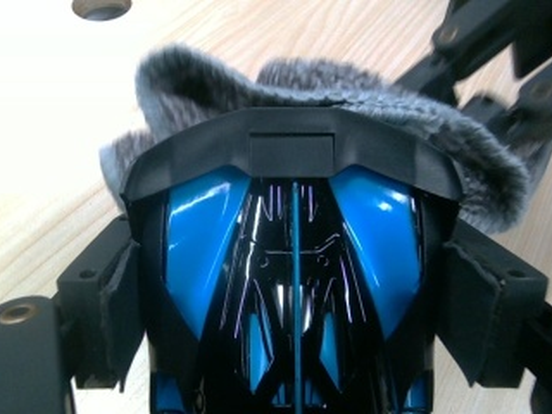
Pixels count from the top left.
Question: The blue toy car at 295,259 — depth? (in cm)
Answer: approx. 7.5 cm

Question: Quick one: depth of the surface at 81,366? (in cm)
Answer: approx. 6.6 cm

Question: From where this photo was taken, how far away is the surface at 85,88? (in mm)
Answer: approx. 259 mm

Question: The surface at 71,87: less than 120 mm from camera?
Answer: nope

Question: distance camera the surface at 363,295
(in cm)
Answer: approx. 7.5 cm

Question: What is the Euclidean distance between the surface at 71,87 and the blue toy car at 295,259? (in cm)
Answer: approx. 25.7 cm

